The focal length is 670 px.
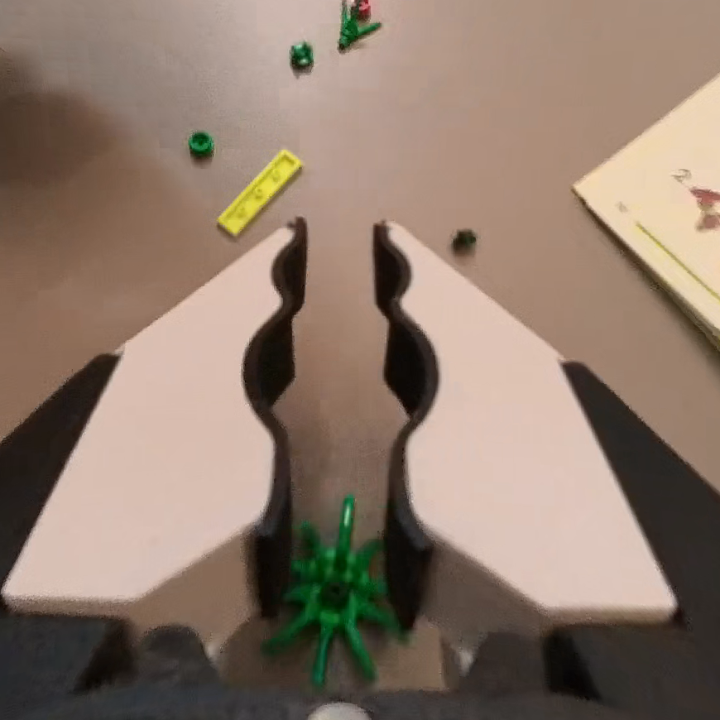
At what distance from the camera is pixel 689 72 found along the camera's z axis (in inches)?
8.67

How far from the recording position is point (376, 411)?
200 mm

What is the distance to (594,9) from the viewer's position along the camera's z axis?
0.725ft

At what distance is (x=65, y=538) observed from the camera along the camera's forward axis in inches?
2.80

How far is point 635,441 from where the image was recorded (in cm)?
8.4

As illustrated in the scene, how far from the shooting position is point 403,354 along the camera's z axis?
0.348ft

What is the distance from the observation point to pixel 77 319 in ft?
0.646

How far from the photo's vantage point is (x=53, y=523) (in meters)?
0.072
